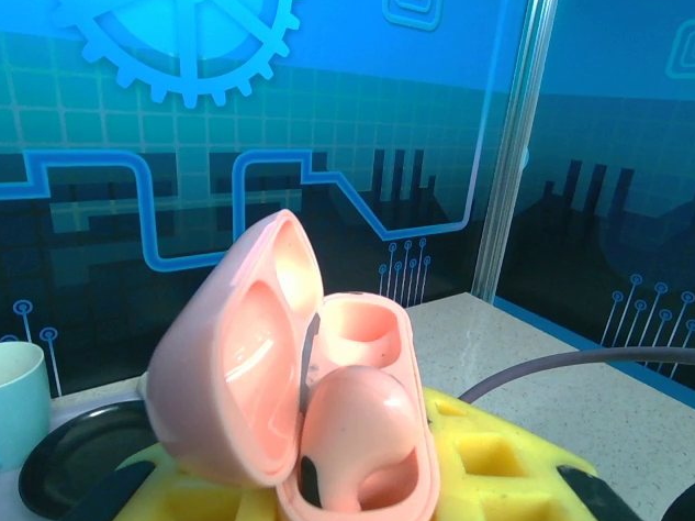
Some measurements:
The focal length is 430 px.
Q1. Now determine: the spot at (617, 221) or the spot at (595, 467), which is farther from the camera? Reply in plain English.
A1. Probably the spot at (617, 221).

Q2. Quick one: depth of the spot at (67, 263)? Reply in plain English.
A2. Roughly 48.3 cm from the viewpoint.

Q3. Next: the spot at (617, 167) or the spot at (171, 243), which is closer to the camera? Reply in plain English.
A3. The spot at (171, 243) is closer to the camera.

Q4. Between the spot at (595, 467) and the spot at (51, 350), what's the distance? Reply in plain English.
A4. It comes to 64.7 cm.

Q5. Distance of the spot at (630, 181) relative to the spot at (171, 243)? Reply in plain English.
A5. I get 70.5 cm.

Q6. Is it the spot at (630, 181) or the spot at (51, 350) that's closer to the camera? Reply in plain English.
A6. The spot at (51, 350) is closest.

